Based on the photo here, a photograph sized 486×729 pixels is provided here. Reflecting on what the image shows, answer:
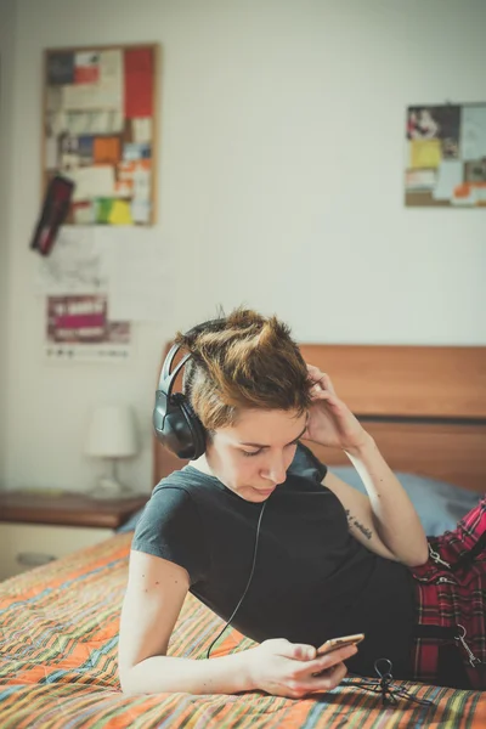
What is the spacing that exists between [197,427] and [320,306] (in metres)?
1.92

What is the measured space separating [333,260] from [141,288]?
741mm

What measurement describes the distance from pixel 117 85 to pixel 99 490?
155 cm

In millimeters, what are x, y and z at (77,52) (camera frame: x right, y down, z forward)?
(-648, -1218, 3232)

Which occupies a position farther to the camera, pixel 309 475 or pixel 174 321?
pixel 174 321

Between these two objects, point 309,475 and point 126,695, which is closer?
point 126,695

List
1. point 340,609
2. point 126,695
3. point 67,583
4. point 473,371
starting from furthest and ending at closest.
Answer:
point 473,371
point 67,583
point 340,609
point 126,695

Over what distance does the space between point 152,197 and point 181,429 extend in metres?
2.16

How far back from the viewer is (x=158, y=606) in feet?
3.45

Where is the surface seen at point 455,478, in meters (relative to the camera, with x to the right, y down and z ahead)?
(0.72, 0.38, 2.79)

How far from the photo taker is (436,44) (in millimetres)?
2902

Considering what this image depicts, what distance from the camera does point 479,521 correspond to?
4.55 feet

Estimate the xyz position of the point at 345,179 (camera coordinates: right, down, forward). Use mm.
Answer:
(371, -670, 2990)

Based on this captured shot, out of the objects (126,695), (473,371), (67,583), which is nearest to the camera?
(126,695)

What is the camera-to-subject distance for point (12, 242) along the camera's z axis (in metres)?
3.32

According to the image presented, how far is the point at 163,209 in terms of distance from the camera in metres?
3.16

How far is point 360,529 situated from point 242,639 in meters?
0.33

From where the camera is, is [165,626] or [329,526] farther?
[329,526]

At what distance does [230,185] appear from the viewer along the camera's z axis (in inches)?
122

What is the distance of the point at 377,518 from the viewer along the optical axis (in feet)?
4.57

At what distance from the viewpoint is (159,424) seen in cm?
118

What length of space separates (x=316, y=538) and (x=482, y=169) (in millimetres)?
2005

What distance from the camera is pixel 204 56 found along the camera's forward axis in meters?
3.12
